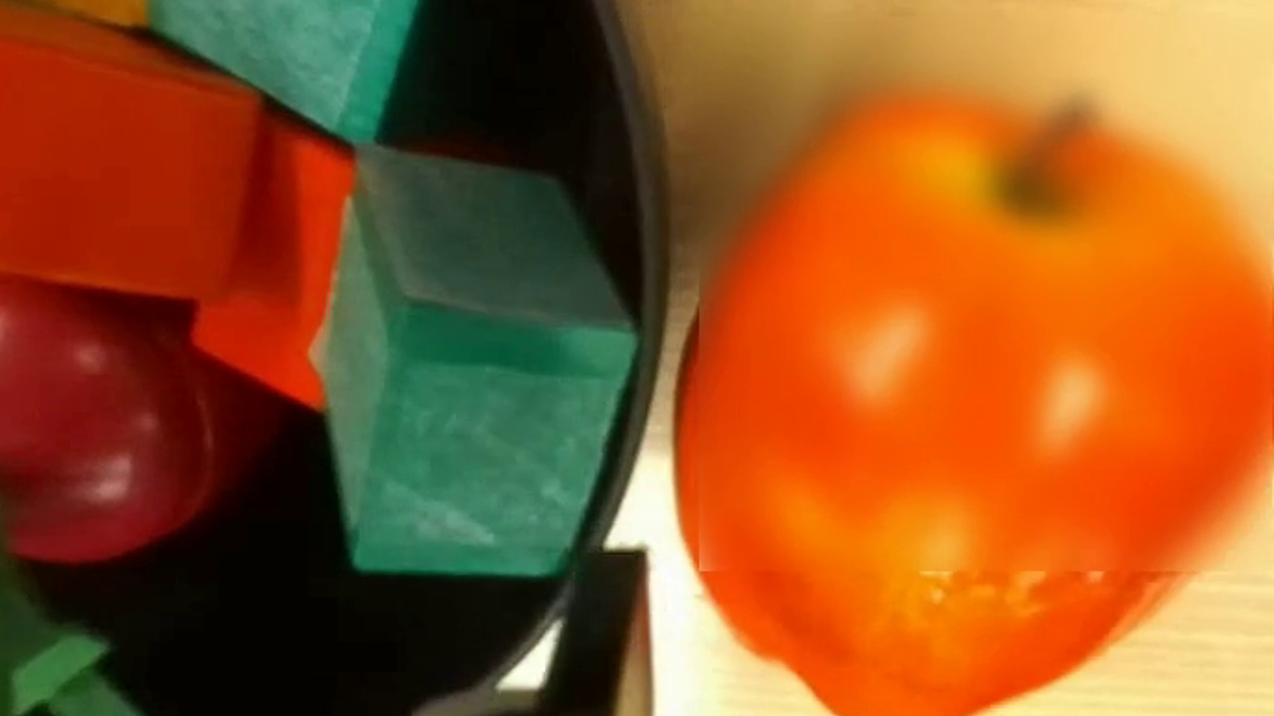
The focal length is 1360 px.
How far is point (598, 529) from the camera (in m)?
0.201
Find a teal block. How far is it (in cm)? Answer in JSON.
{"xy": [479, 345], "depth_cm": 18.0}
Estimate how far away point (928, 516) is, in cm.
19.1
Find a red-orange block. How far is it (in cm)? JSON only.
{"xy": [82, 145], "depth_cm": 19.3}
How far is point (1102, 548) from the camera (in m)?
0.194
